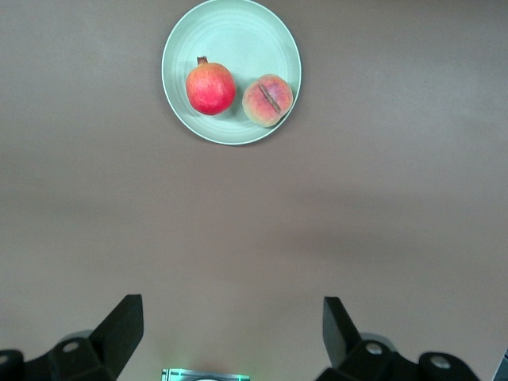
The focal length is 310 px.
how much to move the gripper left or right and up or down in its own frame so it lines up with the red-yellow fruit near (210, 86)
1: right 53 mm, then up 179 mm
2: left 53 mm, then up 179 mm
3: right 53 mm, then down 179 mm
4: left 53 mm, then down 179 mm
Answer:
2
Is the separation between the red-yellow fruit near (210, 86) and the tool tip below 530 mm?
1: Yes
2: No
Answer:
1
